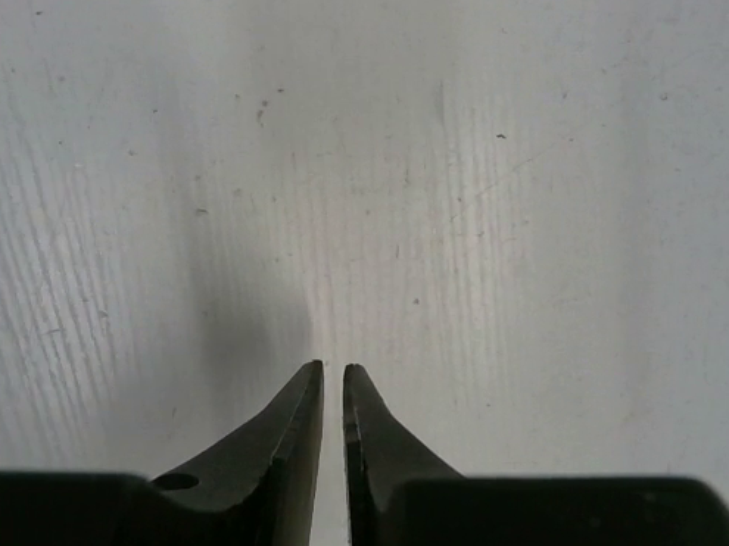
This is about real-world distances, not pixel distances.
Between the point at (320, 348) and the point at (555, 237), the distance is 87 mm.
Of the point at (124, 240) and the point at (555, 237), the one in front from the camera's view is the point at (124, 240).
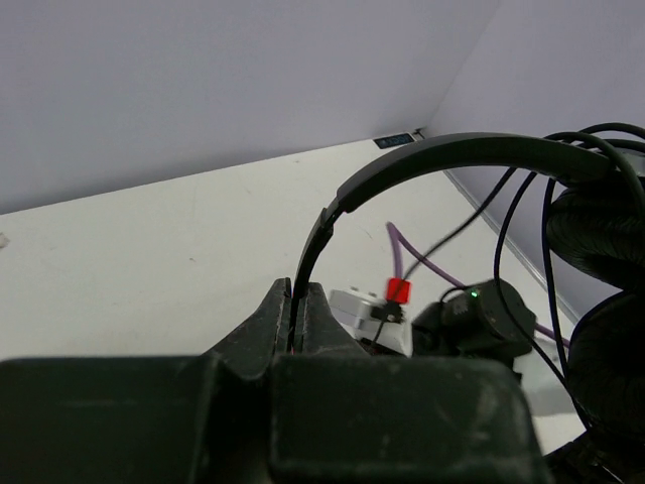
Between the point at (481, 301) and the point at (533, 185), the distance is 570 mm.
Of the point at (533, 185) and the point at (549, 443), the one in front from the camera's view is the point at (549, 443).
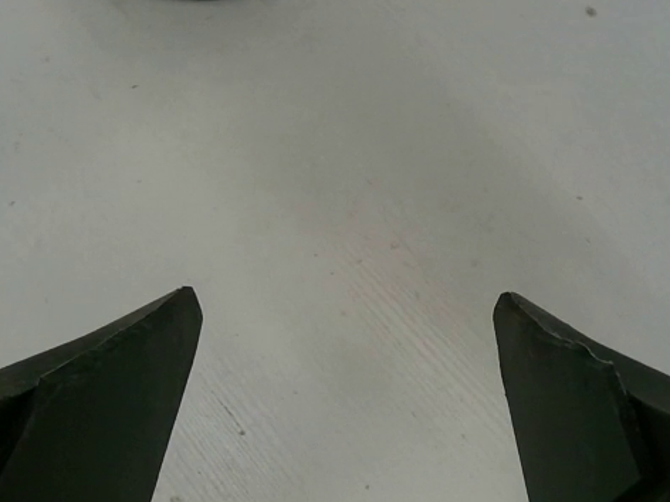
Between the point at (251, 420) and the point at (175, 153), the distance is 159 mm.
